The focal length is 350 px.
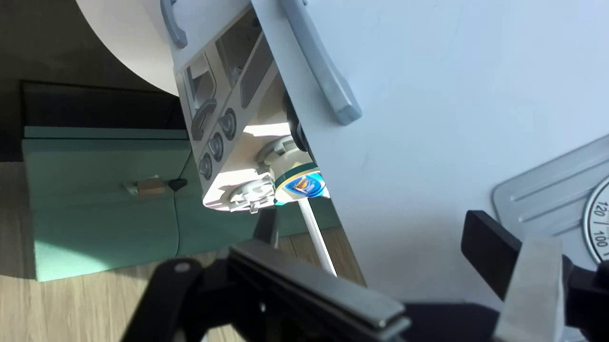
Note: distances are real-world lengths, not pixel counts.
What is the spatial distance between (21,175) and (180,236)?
38.84 inches

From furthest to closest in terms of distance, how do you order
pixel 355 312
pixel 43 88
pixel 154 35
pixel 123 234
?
pixel 123 234, pixel 43 88, pixel 154 35, pixel 355 312

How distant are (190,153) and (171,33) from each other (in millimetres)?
1564

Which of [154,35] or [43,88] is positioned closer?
[154,35]

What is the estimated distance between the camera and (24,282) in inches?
72.64

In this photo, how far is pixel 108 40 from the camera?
33.94 inches

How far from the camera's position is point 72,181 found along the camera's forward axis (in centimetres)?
181.9

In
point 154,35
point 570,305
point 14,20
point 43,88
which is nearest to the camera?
point 570,305

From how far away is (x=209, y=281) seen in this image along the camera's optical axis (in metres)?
0.11

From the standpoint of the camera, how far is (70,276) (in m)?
1.90

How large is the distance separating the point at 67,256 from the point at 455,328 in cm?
230.5

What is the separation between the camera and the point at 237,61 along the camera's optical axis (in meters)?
0.64

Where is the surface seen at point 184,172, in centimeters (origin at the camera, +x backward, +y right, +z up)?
(-216.9, -75.4, 0.3)

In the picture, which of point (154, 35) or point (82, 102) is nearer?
point (154, 35)

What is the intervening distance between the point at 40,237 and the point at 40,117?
651mm

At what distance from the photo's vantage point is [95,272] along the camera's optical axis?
202.4 centimetres

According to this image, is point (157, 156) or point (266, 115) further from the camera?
point (157, 156)

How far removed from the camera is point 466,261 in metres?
0.17

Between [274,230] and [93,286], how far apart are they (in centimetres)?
229.9

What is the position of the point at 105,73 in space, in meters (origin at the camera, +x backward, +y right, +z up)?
(-1.841, -1.055, 0.525)

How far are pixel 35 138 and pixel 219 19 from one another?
1547 mm

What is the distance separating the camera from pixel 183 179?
223.4 centimetres

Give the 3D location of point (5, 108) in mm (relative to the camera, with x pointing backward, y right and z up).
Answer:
(-1787, -1534, 331)
